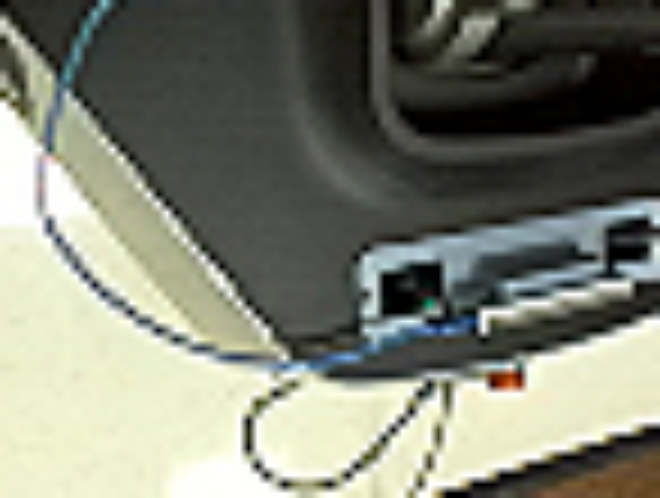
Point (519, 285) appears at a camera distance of 47.0 centimeters.
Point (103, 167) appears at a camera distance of 42.8 centimeters.
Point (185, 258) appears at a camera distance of 43.1 centimeters.
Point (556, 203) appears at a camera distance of 50.0 centimeters.
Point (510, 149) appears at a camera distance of 44.4 centimeters.
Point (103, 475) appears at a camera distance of 80.9 centimeters.
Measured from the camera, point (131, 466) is 81.7 centimeters away.
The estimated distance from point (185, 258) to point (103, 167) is 6.2 centimeters.
